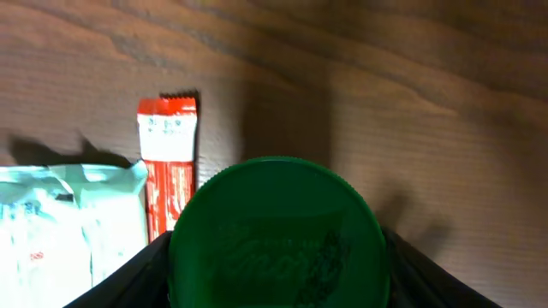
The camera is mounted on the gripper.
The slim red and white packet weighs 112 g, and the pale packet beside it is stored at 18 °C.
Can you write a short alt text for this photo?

A round green object at a gripper above a wooden table, with a red and white packet and a pale packet to the left.

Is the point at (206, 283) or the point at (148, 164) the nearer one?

The point at (206, 283).

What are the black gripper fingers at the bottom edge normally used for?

They are used for grasping and holding objects.

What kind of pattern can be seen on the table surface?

The brown surface has a streaky wood grain pattern.

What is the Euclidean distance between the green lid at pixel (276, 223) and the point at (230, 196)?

Approximately 1.5 centimeters.

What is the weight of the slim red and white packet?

112 g

